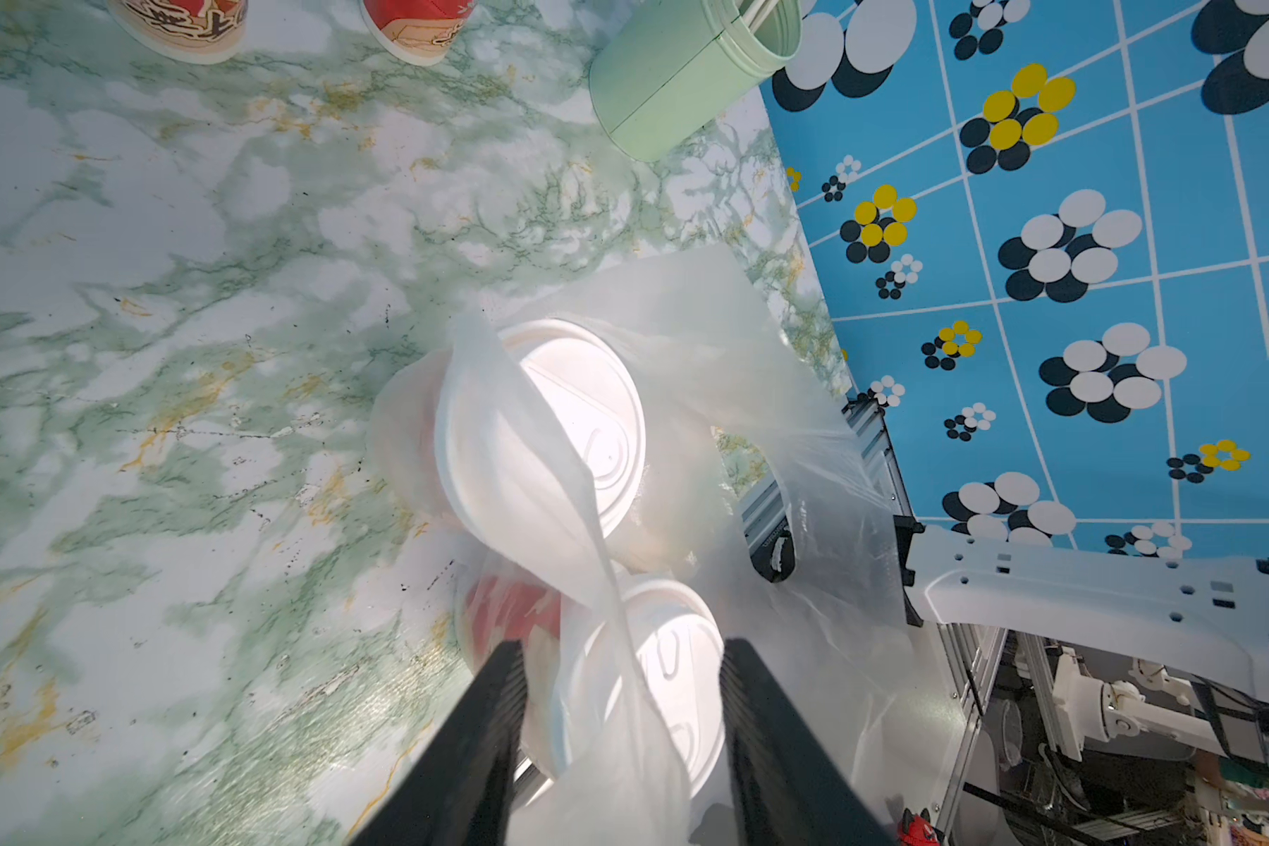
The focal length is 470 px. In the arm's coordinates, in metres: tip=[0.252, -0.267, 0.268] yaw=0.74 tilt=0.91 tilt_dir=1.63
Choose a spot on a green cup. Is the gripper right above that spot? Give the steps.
Green cup: pixel (684, 60)
Where the gripper would land: (354, 553)
Offset right in the image ≈ 0.178 m
Offset up in the image ≈ 0.344 m
Image right, in the arm's axes = (cos(yaw), sin(yaw)) = (cos(0.74), sin(0.74)) = (0.738, 0.674)
Image up, in the arm's axes = (-sin(yaw), cos(yaw)) = (-0.674, 0.738)
Move = offset right × image right + offset up × image up = 0.178 × (0.738, 0.674) + 0.344 × (-0.674, 0.738) = (-0.100, 0.374) m
New position = tip + move = (0.252, -0.267) + (-0.100, 0.374) = (0.152, 0.107) m
Distance to move = √((-0.100)² + 0.374²) = 0.387 m
Lined up (within 0.02 m)? 0.387 ≥ 0.02, so no
